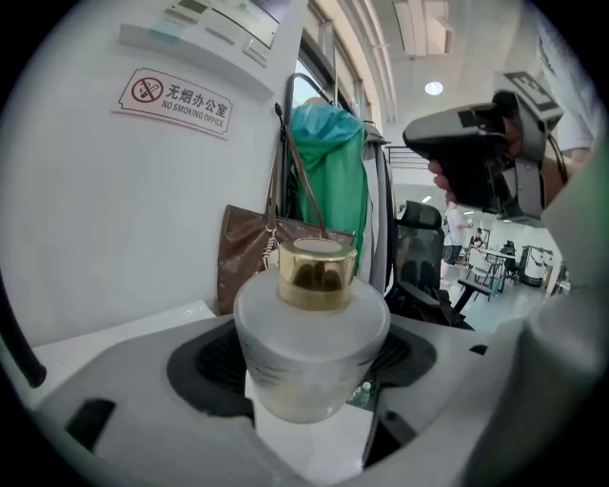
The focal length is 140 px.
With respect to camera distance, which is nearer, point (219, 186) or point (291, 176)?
point (219, 186)

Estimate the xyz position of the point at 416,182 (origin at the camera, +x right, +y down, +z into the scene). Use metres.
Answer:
(3.394, -1.857, 3.522)

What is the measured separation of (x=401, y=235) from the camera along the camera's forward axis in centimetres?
84.4

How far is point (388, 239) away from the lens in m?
0.57

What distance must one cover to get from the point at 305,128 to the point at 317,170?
0.15 meters

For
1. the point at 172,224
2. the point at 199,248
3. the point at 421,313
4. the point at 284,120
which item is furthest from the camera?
the point at 421,313

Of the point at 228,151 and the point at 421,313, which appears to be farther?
the point at 421,313

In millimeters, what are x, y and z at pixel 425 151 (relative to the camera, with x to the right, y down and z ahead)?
(129, -97, 110)

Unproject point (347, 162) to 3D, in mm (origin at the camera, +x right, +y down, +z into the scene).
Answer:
(143, -269, 428)

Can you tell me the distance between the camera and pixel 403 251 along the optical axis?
2.724 ft

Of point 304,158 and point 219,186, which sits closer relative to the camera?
point 219,186

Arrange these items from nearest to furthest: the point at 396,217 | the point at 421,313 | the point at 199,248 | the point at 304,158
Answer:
the point at 199,248, the point at 304,158, the point at 421,313, the point at 396,217

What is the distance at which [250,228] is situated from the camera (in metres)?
0.31

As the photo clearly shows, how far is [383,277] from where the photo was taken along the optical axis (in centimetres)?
45.1

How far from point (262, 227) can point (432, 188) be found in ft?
16.83

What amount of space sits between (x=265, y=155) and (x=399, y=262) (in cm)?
94.0

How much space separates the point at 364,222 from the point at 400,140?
17.379 ft

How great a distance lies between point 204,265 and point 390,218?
670 mm

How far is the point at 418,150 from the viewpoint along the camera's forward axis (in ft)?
0.38

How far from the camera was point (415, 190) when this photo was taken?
3566mm

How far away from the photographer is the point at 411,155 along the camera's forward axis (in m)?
3.45

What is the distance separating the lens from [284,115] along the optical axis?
34.3cm

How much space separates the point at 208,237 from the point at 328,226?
0.34 metres
